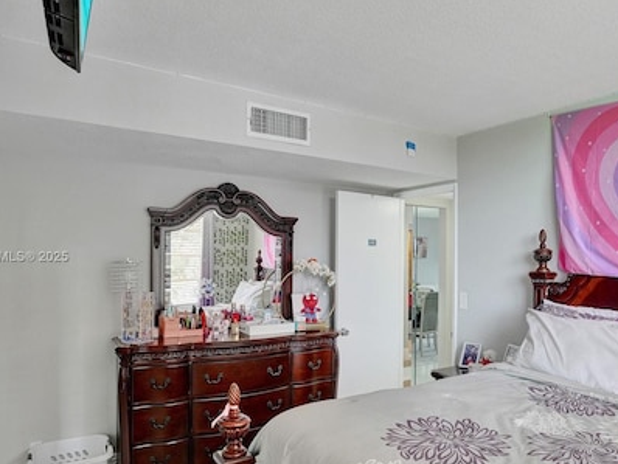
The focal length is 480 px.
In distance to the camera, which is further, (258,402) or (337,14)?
(258,402)

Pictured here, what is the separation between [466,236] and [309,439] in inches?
94.4

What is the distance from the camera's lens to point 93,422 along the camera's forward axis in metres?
3.26

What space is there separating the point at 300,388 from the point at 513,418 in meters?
1.92

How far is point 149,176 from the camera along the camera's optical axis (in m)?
3.47

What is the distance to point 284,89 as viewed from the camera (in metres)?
2.85

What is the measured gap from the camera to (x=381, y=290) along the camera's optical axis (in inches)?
163

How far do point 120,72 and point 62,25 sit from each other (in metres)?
1.54

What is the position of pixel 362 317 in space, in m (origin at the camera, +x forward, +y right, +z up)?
(4.04, 0.47, -0.73)

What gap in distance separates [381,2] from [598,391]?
1.91 metres

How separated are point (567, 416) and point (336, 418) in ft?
2.94

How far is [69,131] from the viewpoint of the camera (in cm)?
266

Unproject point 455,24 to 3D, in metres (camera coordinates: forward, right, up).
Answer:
(1.99, 0.62, 0.86)

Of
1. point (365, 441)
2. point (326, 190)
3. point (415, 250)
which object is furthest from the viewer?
point (415, 250)

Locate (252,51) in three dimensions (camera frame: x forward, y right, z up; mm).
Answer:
(2386, -253, 849)

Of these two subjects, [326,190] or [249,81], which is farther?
[326,190]

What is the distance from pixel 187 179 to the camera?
357cm

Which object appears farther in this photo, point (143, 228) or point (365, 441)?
point (143, 228)

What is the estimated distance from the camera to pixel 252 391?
3197 mm

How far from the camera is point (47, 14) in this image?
3.74 feet

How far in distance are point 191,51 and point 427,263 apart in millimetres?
3904

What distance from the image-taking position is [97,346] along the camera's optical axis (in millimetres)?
3300

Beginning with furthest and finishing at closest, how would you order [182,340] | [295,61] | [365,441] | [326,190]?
[326,190] > [182,340] > [295,61] > [365,441]
